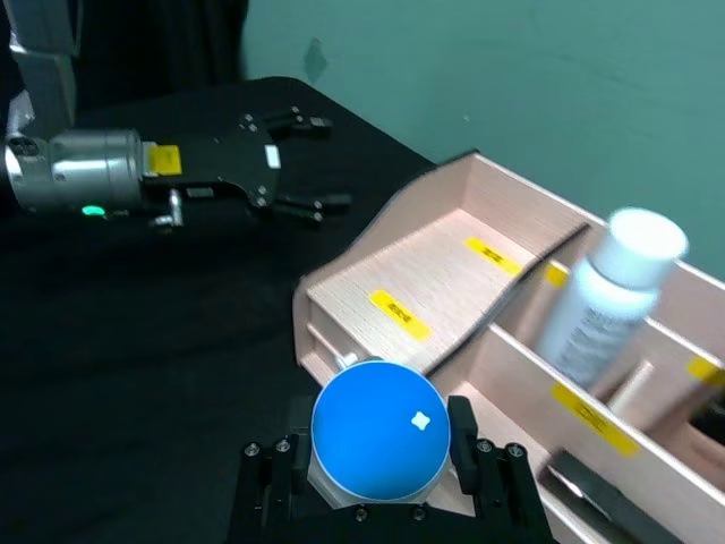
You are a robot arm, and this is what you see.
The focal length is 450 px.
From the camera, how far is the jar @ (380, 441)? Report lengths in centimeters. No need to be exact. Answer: 15 cm
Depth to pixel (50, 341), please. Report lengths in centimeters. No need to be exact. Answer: 37 cm
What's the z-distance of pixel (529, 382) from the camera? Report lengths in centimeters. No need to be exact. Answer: 27 cm
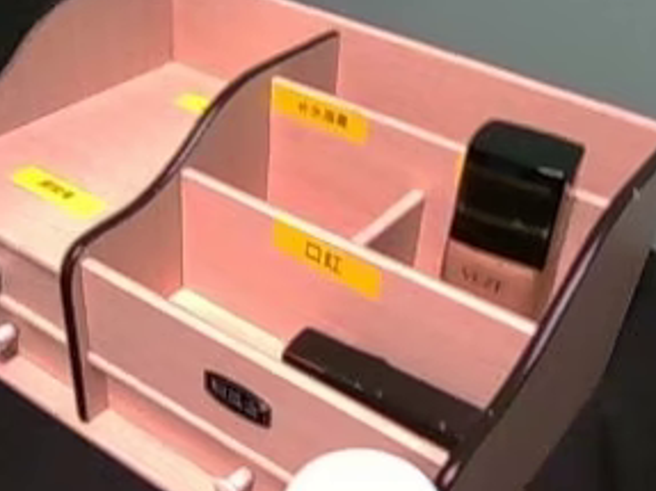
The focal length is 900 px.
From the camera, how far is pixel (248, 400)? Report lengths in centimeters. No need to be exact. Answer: 31 cm
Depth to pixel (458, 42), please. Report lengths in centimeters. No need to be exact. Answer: 58 cm
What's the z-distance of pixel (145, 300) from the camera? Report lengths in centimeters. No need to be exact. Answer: 32 cm
